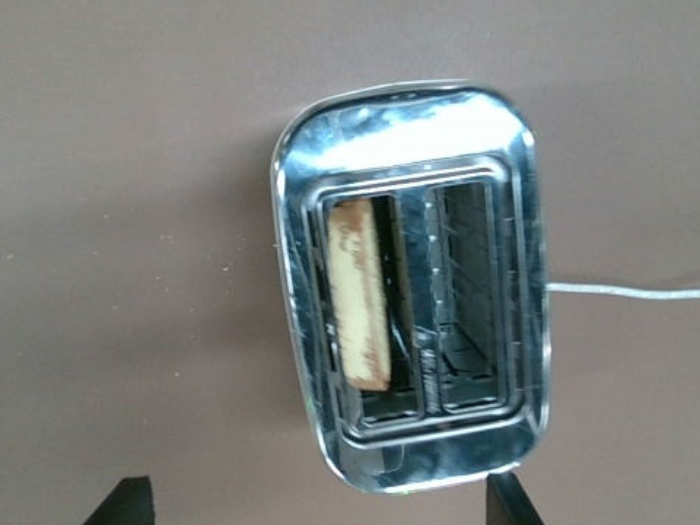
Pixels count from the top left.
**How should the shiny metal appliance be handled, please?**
Unplug it and let it cool before lifting

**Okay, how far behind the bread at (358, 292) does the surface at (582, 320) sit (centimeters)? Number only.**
20.8

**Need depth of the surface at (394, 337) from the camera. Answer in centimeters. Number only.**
34.0

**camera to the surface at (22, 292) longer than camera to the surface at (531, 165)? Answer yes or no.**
yes

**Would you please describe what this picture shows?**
A shiny silver two-slot toaster with a slice of bread in one slot sits on a plain brownish-grey surface with some crumbs scattered on it, seen from above.

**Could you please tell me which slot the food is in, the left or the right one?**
The left slot

